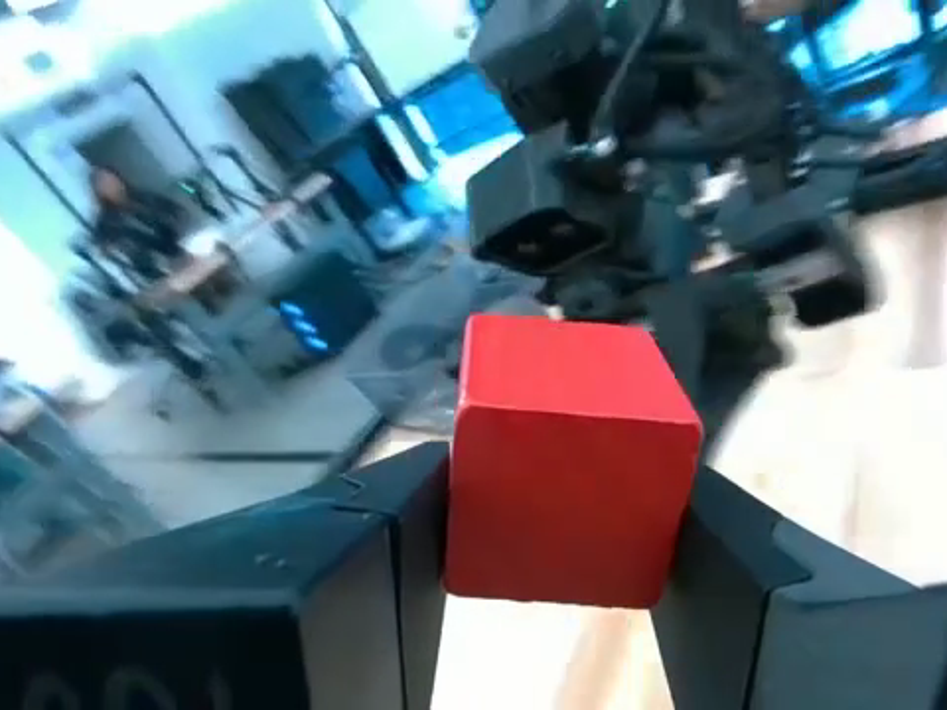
Input: Along its longest axis, how long is the red cube block (cm)?
Output: 4.4 centimetres
Input: For a 6.1 centimetres opening, is the red cube block narrow enough? (yes/no)
Output: yes
Input: Camera-to-red cube block range (cm)?
Output: 8.0 centimetres
